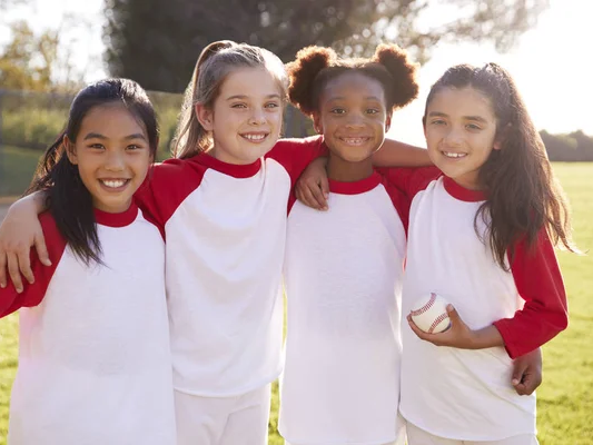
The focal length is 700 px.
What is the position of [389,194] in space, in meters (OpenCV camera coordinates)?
(0.38, -0.12, 2.85)

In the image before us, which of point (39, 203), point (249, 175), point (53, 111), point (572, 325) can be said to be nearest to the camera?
point (39, 203)

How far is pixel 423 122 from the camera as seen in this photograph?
105 inches

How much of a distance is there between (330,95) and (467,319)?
41.4 inches

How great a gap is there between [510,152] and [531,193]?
17cm

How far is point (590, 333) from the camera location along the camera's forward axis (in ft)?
21.3

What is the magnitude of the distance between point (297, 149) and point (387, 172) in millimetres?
398

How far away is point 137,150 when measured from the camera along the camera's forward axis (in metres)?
2.40

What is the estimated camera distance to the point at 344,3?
18435mm

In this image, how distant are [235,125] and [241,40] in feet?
52.7

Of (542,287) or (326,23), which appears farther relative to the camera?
(326,23)

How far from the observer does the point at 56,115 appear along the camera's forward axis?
1834 centimetres

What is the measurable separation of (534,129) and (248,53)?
1.14 metres

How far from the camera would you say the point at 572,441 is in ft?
13.2

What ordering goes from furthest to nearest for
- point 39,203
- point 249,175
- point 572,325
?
point 572,325 → point 249,175 → point 39,203

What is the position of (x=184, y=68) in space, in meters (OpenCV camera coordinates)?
(-3.06, -4.20, 18.88)

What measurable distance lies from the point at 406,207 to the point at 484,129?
1.57 ft

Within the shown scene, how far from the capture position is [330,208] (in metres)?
2.79

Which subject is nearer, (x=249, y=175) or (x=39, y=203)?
(x=39, y=203)

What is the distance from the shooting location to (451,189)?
259 cm

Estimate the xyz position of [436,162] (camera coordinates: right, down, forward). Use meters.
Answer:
(0.51, -0.22, 2.55)

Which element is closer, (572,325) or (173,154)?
(173,154)

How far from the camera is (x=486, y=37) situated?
782 inches
